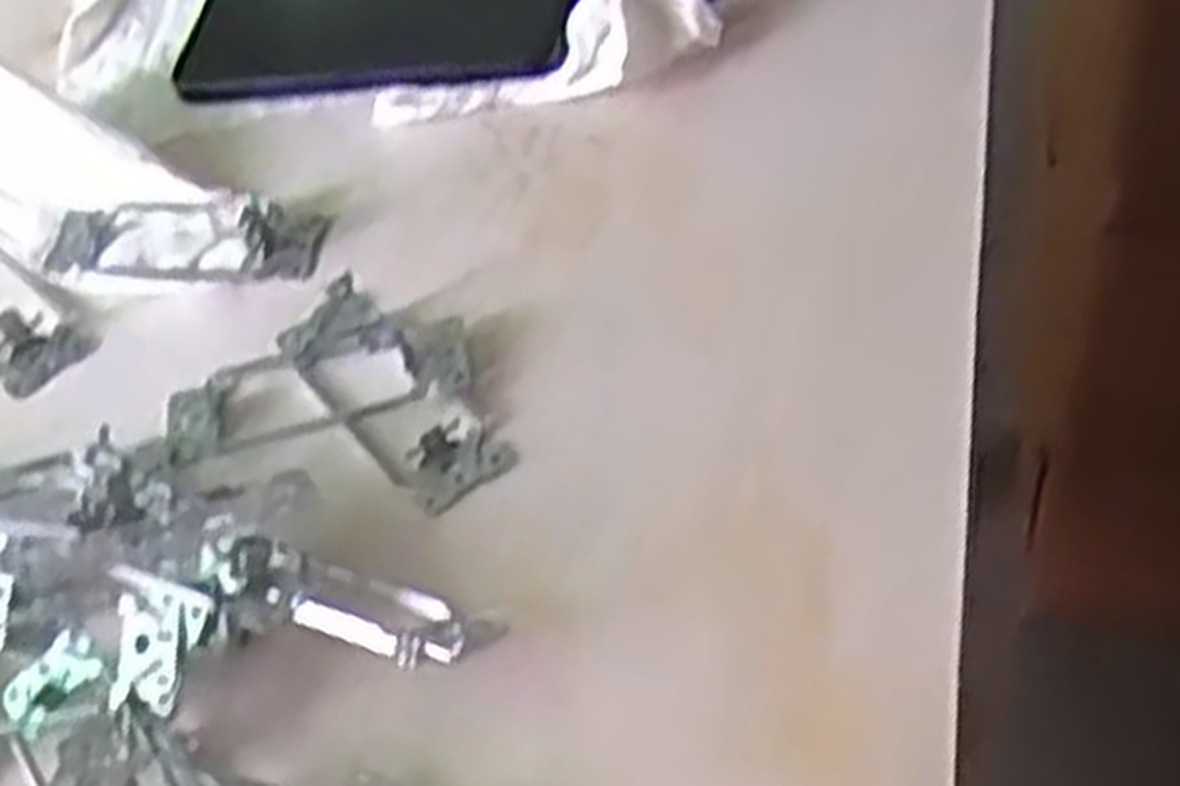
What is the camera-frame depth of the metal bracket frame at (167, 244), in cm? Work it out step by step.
Edge pixels: (51, 241), (326, 239)
Physical span across the line of sight ≈ 10.3 cm
Span in pixels = √((326 − 51)² + (241 − 239)²) = 275 px
Focal length ≈ 1530 px
Depth = focal length × physical span / span in pixels = 1530 × 10.3 / 275 = 57.3 cm
